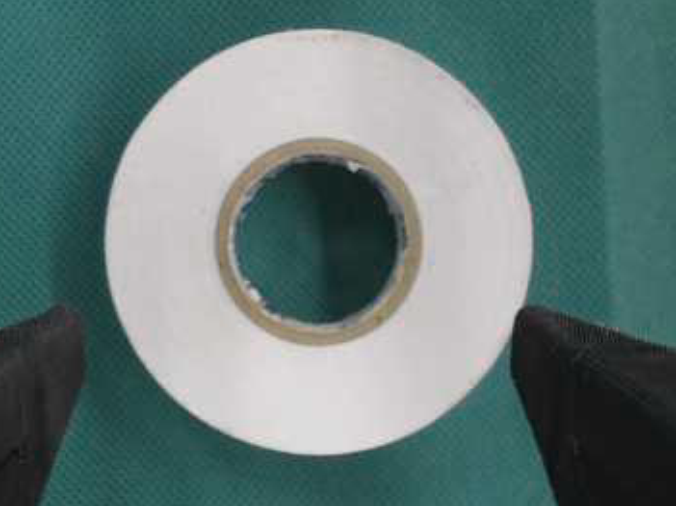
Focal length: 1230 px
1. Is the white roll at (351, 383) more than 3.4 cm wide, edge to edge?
Yep
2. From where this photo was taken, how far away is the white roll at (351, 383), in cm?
21.7 cm
